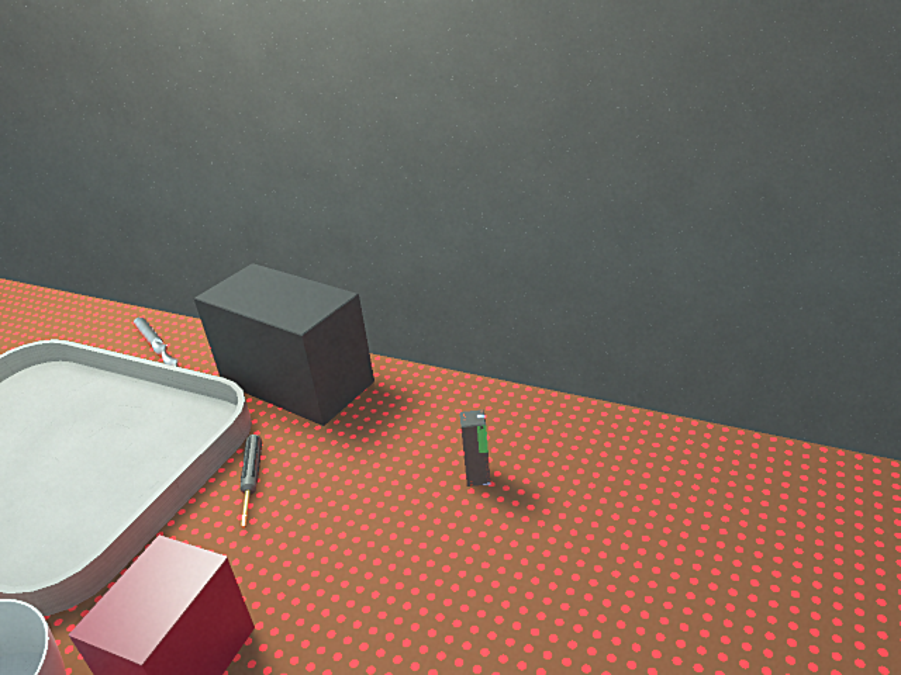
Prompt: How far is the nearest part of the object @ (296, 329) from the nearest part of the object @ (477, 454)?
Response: About 12.7cm

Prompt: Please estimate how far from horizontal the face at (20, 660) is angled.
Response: About 1 degree

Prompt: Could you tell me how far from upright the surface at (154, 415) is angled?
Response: About 90 degrees

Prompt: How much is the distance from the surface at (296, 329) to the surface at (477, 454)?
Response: About 16.4cm

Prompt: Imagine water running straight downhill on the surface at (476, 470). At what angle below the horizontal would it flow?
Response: About 90 degrees

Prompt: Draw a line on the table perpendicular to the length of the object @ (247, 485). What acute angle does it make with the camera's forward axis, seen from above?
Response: About 82 degrees

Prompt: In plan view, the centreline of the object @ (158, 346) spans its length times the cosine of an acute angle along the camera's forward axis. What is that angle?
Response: About 34 degrees

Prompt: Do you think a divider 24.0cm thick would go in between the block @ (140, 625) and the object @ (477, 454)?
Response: Nope

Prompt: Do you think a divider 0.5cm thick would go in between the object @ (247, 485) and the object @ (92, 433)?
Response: Yep

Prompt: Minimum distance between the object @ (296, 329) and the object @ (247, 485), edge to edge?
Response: About 3.9cm

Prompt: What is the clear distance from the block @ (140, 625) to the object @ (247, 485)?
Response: About 5.9cm

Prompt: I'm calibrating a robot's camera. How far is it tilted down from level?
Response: About 34 degrees

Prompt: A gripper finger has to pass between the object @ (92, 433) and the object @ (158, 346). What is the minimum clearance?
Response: About 0.4cm

